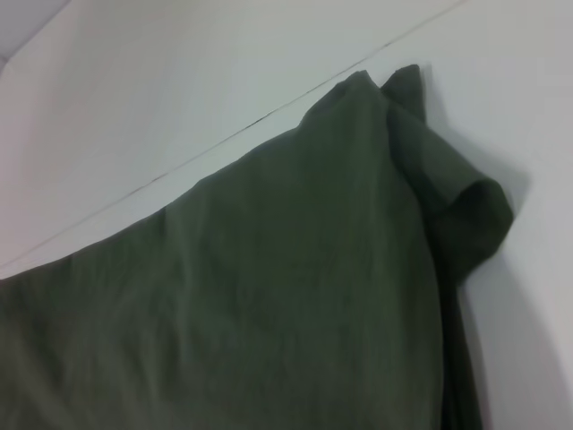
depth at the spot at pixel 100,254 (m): 0.458
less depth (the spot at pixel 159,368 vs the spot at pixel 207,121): spot at pixel 159,368
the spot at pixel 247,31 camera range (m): 0.501
